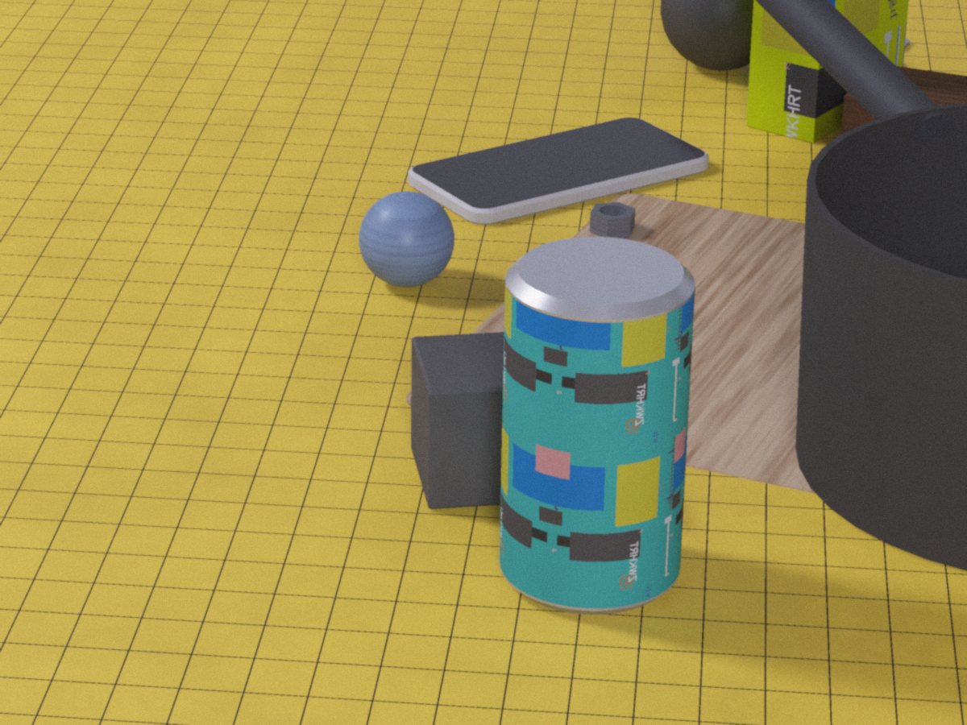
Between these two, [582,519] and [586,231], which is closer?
[582,519]

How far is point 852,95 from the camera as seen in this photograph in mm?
1177

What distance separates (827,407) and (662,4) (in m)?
0.49

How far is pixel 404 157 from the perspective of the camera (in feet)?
4.58

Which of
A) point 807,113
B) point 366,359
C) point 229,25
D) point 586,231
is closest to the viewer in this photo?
point 366,359

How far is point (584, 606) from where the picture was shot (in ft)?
3.27

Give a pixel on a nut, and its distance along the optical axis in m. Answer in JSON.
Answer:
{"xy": [612, 220], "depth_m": 1.302}

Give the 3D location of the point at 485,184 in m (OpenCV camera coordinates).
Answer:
(0.001, -0.086, 1.346)

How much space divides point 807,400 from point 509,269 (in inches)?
6.35

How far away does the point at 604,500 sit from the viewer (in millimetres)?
976

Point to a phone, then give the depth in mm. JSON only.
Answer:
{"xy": [557, 170], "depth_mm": 1363}

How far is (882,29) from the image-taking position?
4.764ft

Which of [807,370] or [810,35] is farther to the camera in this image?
[810,35]

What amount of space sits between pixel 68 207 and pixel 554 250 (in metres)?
0.41

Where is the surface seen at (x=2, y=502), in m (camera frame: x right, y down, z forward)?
(-0.183, 0.053, 1.070)

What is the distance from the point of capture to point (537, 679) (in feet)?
3.15

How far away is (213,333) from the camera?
1.21 metres

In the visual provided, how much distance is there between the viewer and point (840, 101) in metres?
1.43

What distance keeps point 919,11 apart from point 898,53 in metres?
0.15
